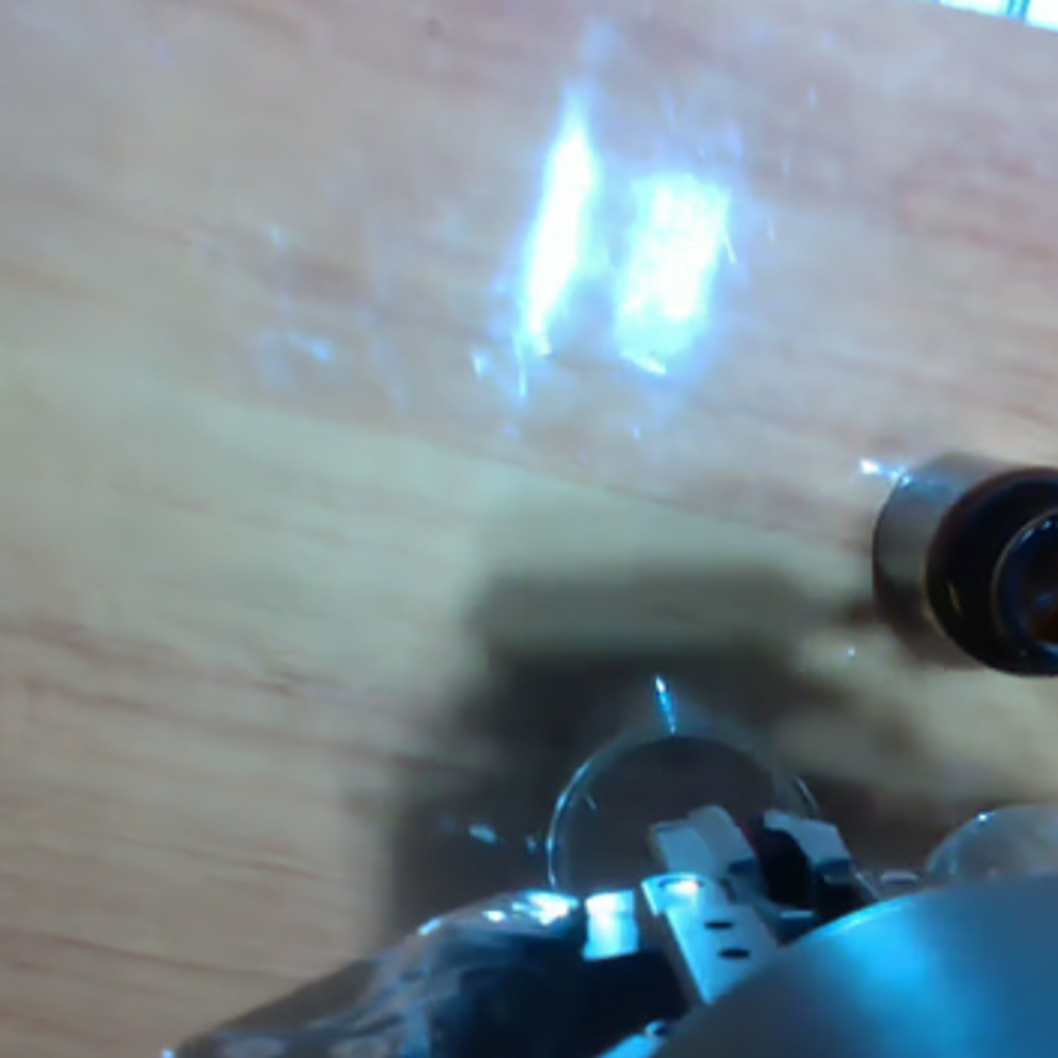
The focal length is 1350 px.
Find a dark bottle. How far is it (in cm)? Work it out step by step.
Position in the image: (1023, 570)
Endpoints: (1010, 672), (1040, 468)
Size in the image = √((1040 - 1010)² + (672 - 468)²) = 206 px
True size ≈ 5.3 cm
Depth = focal length × true size / size in the image = 1350 × 5.3 / 206 = 34.7 cm
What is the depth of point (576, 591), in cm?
43.4
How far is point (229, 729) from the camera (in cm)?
44.5
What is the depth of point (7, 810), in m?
0.452
